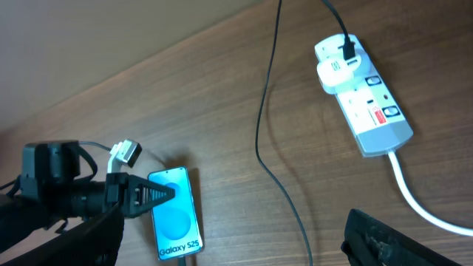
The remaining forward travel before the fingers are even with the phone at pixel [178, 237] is 21.2 cm.
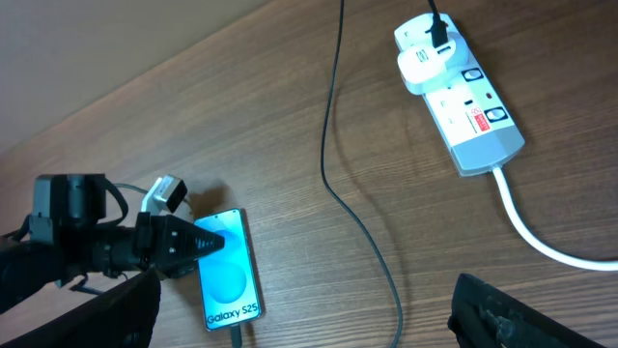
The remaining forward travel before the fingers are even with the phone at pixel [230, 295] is 22.1 cm.
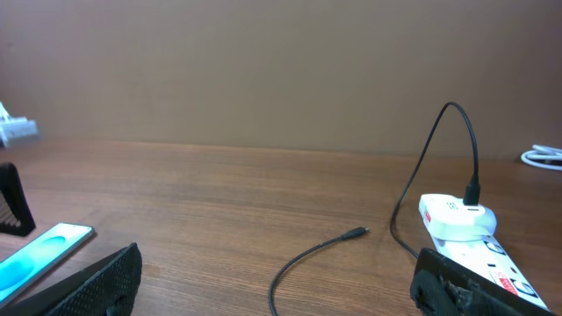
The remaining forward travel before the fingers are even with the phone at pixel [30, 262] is 18.9 cm.
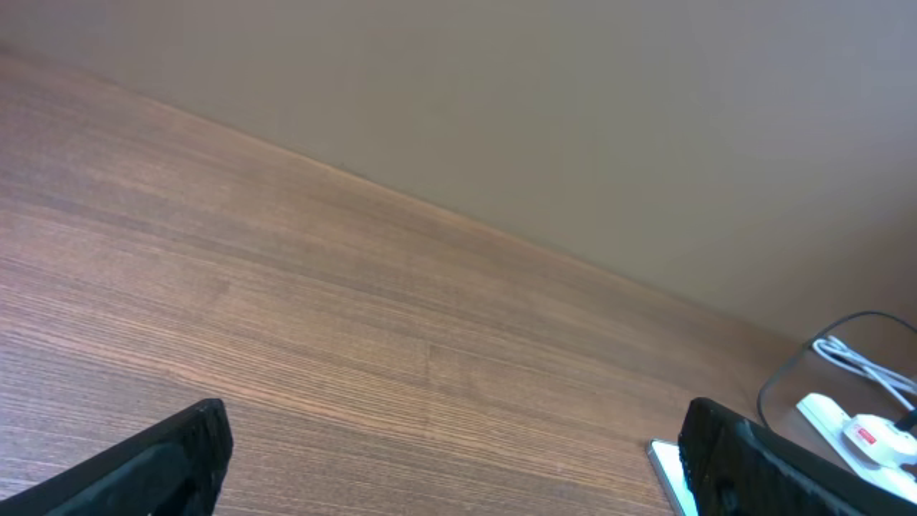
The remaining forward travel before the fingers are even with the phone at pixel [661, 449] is 21.2 cm.
